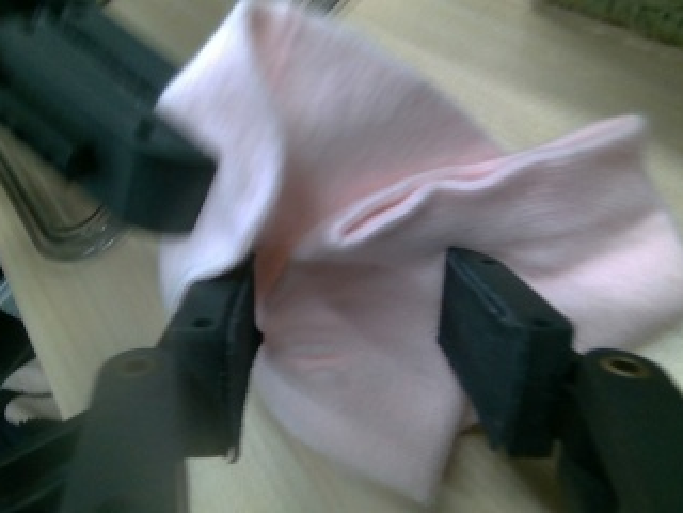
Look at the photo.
From the lens, point (x=395, y=140) is about 9.0 centimetres away.
Relative to the camera, point (x=355, y=484) sits at a depth of 10.1 centimetres.
Relative to the camera, point (x=400, y=428) sits at a depth of 9.4 centimetres.
The z-distance from the camera to point (x=481, y=116) is 13.3 centimetres.
Looking through the camera, point (x=427, y=278) is about 9.8 centimetres away.
Seen from the camera, point (x=489, y=240) lies at a depth of 9.6 centimetres.
Point (x=609, y=379) lies at roughly 6.3 centimetres from the camera.
The 3D distance between point (x=609, y=379) and point (x=400, y=428) comes to 4.3 centimetres.
